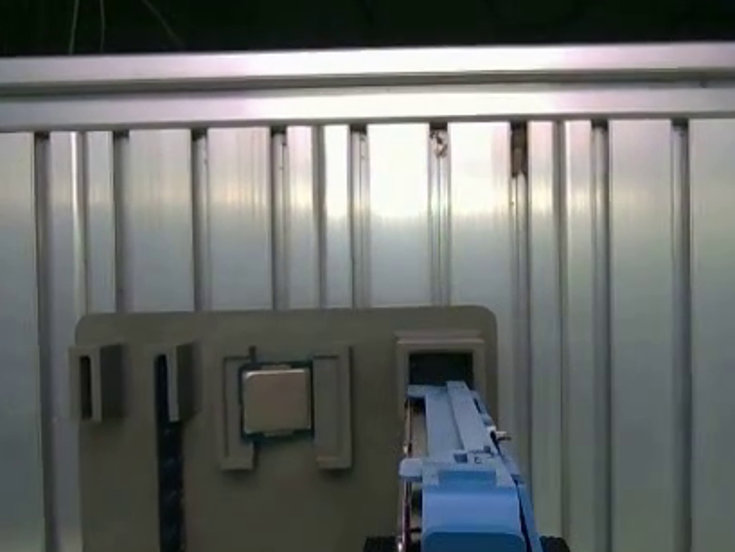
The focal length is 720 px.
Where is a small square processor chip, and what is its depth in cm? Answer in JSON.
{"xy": [275, 398], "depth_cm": 34.0}
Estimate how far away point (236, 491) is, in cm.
35.0
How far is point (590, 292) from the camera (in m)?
0.357
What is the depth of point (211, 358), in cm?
34.8
